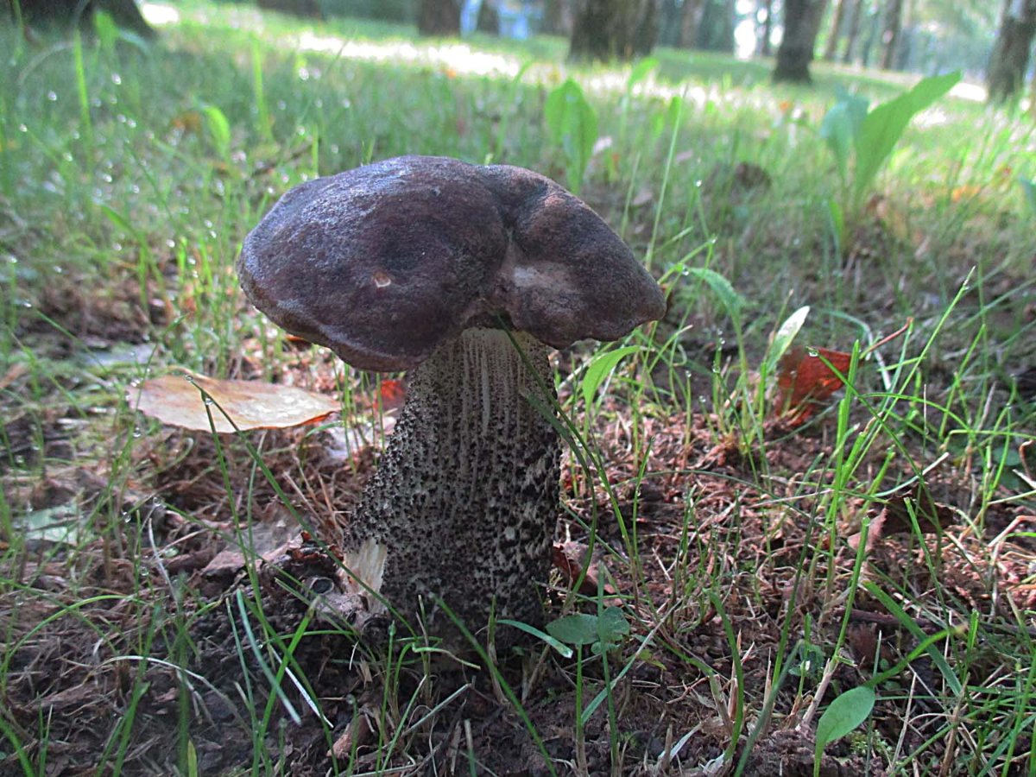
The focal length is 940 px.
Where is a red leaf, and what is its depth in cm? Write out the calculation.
Pixel: (808, 380)
Edges: (779, 411), (835, 351)
Apparent size = √((835 - 779)² + (411 - 351)²) = 82 px
Actual size ≈ 3.0 cm
Depth = focal length · actual size / apparent size = 940 · 3.0 / 82 = 34.4 cm
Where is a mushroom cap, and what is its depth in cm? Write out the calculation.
Pixel: (439, 262)
Edges: (240, 255), (657, 284)
Apparent size = √((657 - 240)² + (284 - 255)²) = 418 px
Actual size ≈ 9.8 cm
Depth = focal length · actual size / apparent size = 940 · 9.8 / 418 = 22.0 cm
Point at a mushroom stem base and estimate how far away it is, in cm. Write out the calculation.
Pixel: (470, 487)
Edges: (445, 633), (491, 331)
Apparent size = √((491 - 445)² + (633 - 331)²) = 305 px
Actual size ≈ 8.1 cm
Depth = focal length · actual size / apparent size = 940 · 8.1 / 305 = 25.0 cm
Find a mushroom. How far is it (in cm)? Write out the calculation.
Pixel: (461, 351)
Edges: (424, 156), (498, 646)
Apparent size = √((498 - 424)² + (646 - 156)²) = 496 px
Actual size ≈ 12.2 cm
Depth = focal length · actual size / apparent size = 940 · 12.2 / 496 = 23.1 cm
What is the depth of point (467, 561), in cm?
25.1
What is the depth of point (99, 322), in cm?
38.9
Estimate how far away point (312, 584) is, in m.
0.265
